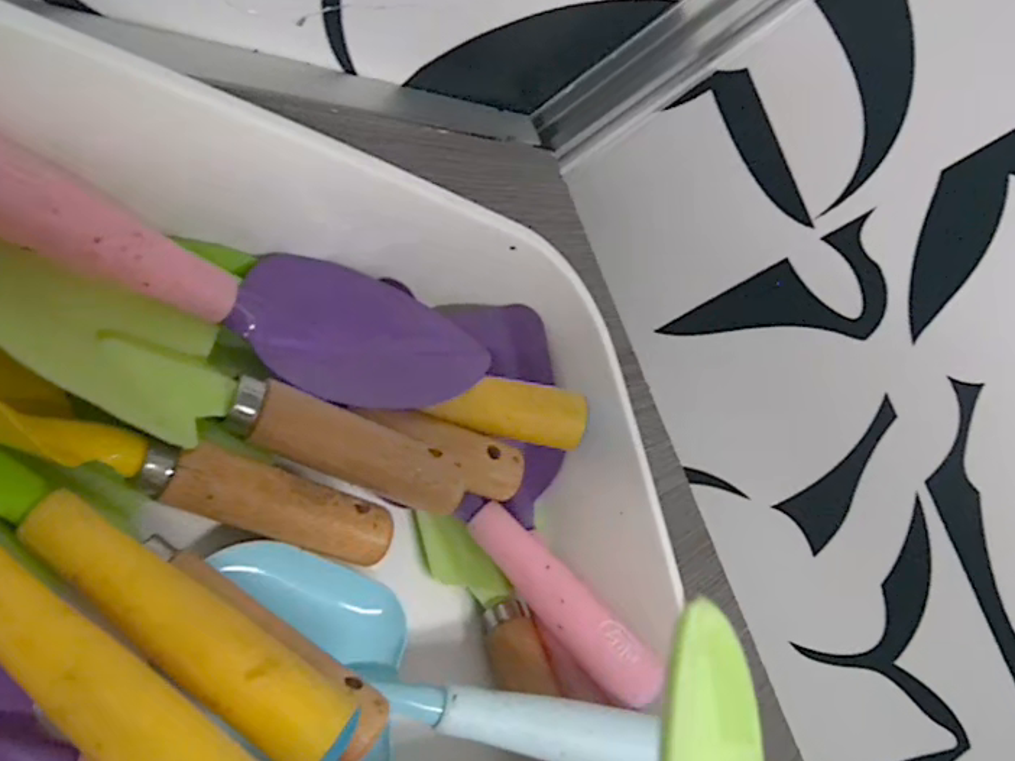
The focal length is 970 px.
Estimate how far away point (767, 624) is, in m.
0.708
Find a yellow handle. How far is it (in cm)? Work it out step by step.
Location: (194, 630)
Edges: (40, 501), (334, 747)
Size in pixels = √((334 - 40)² + (747 - 501)²) = 383 px
True size ≈ 9.5 cm
Distance = focal length × true size / size in pixels = 970 × 9.5 / 383 = 24.1 cm
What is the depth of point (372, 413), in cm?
34.2
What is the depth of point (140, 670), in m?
0.236
